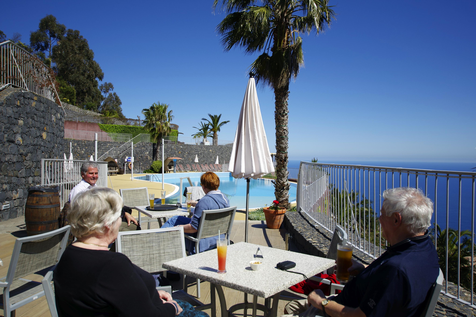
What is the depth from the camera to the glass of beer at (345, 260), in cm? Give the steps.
Opposite edges: (344, 243), (343, 281)
Physical size across the line of sight: about 21.8 cm
Size in pixels = sqrt((344 - 343)^2 + (281 - 243)^2) = 38 px
Focal length: about 280 px
Depth = focal length * physical size / size in pixels = 280 * 21.8 / 38 = 160.6 cm
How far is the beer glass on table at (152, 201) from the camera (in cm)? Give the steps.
Opposite edges: (151, 194), (151, 208)
Physical size across the line of sight: about 19.7 cm
Size in pixels = 208 - 194 = 14 px
Depth = focal length * physical size / size in pixels = 280 * 19.7 / 14 = 394.0 cm
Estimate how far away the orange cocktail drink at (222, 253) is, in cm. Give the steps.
Opposite edges: (221, 238), (221, 273)
Physical size across the line of sight: about 20.3 cm
Size in pixels = 273 - 238 = 35 px
Depth = focal length * physical size / size in pixels = 280 * 20.3 / 35 = 162.4 cm
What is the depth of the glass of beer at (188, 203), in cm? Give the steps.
Opposite edges: (189, 192), (188, 212)
Physical size across the line of sight: about 27.0 cm
Size in pixels = sqrt((189 - 188)^2 + (212 - 192)^2) = 20 px
Depth = focal length * physical size / size in pixels = 280 * 27.0 / 20 = 378.0 cm
